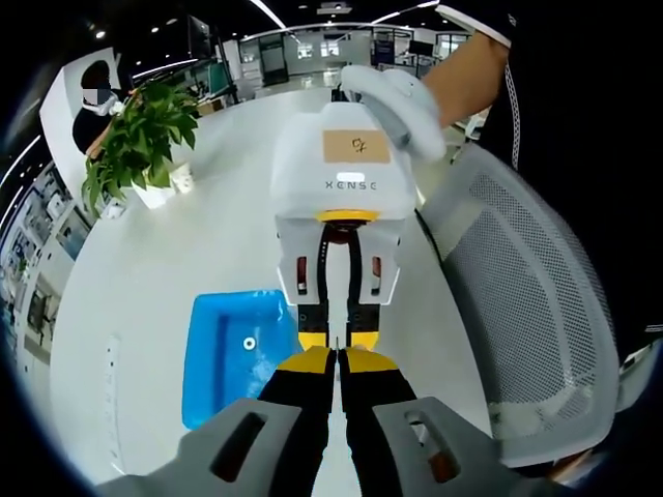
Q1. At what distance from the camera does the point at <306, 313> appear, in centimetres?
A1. 14.9 centimetres.

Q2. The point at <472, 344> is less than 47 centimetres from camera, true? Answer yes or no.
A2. Yes.

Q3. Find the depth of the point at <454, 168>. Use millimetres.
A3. 285 millimetres.

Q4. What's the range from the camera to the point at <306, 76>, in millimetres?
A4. 3993 millimetres.

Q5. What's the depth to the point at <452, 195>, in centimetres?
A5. 30.6 centimetres.

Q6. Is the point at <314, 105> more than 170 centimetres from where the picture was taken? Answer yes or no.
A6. No.

